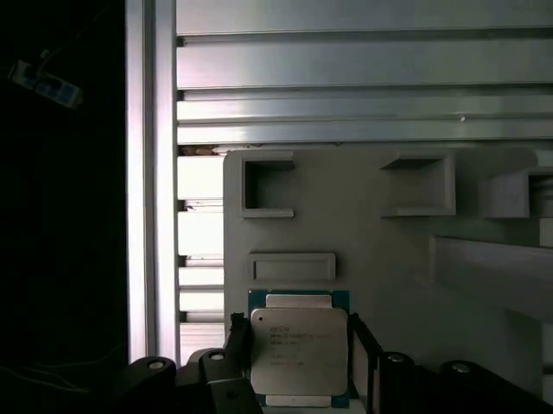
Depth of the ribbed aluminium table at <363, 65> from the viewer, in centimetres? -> Somewhere near 24.2 centimetres.
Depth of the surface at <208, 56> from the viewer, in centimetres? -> Somewhere near 24.5 centimetres.
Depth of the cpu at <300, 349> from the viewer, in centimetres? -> Somewhere near 14.7 centimetres.
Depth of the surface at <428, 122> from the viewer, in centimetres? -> Somewhere near 24.1 centimetres.
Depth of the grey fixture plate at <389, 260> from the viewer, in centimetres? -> Somewhere near 23.4 centimetres.
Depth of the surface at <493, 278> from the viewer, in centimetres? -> Somewhere near 16.6 centimetres.
